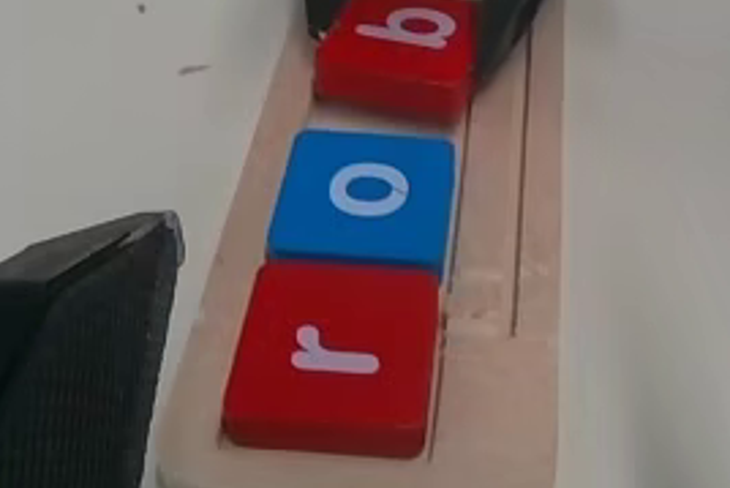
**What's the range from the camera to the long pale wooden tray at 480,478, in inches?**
6.4 inches from the camera.

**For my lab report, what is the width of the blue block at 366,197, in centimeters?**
About 3.1 centimeters.

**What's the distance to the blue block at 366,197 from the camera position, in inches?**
The camera is 7.6 inches from the blue block at 366,197.

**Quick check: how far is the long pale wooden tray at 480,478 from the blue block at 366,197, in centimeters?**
I get 5.5 centimeters.

